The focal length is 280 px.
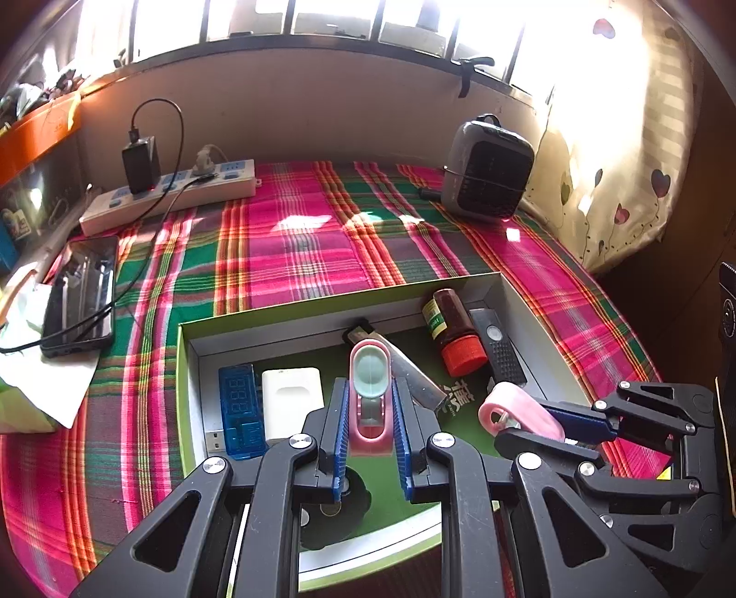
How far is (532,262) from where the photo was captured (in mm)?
317

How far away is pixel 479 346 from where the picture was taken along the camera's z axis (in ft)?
0.56

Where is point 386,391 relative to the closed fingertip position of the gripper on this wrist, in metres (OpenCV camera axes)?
(0.008, -0.004, -0.021)

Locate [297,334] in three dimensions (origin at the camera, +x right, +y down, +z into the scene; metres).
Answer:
(-0.044, 0.014, 0.178)

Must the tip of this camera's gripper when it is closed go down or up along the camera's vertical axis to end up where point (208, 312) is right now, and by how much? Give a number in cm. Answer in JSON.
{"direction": "up", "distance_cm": 3.5}

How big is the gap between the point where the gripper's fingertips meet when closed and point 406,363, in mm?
51

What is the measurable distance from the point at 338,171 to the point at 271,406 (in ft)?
1.19

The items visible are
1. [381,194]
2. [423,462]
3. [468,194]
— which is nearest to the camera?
[423,462]

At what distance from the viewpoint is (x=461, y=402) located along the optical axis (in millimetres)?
175

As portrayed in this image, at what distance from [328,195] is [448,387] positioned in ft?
0.87

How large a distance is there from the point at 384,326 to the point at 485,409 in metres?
0.10

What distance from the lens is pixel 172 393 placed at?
14.1 centimetres

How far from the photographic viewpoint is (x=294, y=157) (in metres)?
0.41

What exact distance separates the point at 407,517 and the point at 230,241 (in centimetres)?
25.8

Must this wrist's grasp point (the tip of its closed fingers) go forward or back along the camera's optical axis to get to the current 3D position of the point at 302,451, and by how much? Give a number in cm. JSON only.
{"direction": "back", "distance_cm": 5.8}

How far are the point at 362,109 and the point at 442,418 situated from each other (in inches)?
18.07

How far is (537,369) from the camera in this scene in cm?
19.3

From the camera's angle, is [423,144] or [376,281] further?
[423,144]

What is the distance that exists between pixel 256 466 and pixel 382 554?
0.307 feet

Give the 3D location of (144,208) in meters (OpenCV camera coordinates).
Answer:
(-0.265, -0.124, 0.242)

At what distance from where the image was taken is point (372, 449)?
0.10 meters

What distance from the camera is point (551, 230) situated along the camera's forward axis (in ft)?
1.39

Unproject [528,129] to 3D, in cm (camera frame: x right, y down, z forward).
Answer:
(34.5, -39.2, 43.9)

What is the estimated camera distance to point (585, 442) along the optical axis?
0.10m

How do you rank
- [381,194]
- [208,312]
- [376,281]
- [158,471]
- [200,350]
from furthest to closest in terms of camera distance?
[381,194] > [376,281] > [208,312] > [200,350] > [158,471]

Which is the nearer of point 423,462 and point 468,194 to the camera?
point 423,462

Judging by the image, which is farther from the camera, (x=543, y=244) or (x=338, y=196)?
(x=543, y=244)
